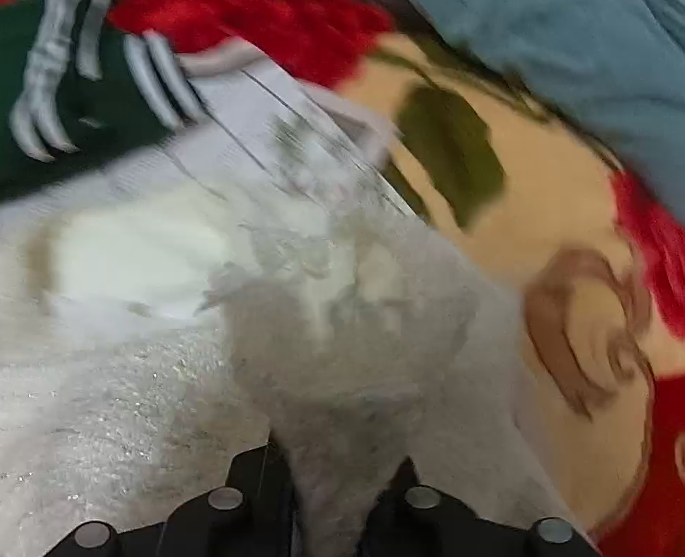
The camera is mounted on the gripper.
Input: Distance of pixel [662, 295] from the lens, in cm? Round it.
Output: 35 cm
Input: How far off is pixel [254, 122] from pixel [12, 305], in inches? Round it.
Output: 9 in
